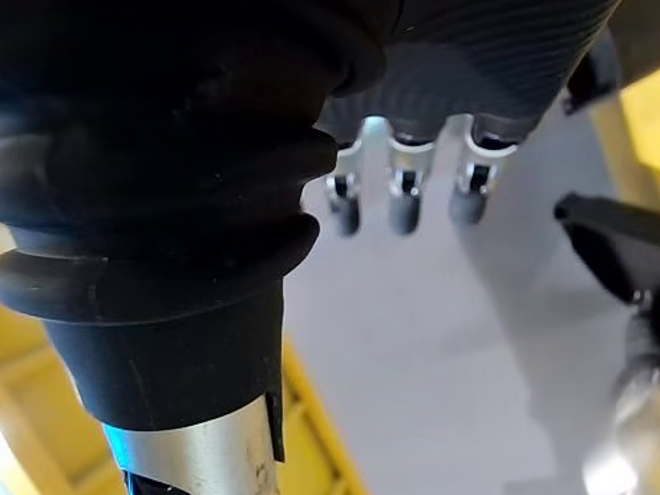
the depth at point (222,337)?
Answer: 7.3 cm.
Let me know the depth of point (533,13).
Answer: 7.1 cm.
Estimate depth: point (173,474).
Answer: 8.1 cm.
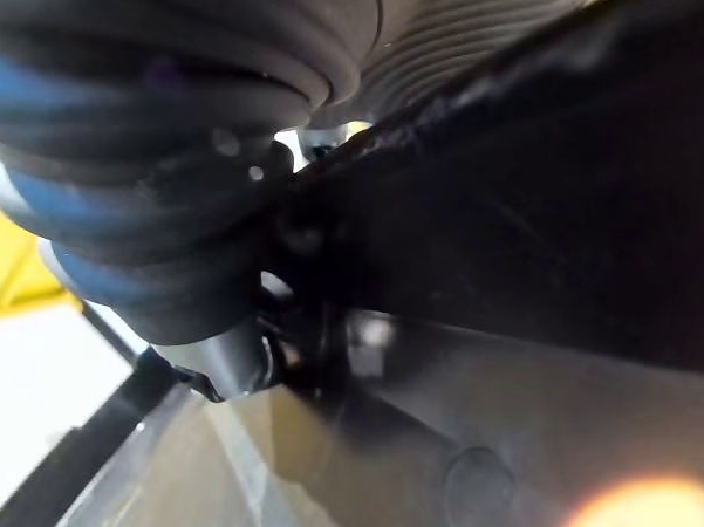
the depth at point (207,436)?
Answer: 10.7 cm.
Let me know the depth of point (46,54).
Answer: 3.8 cm.
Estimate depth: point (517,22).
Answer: 7.5 cm.
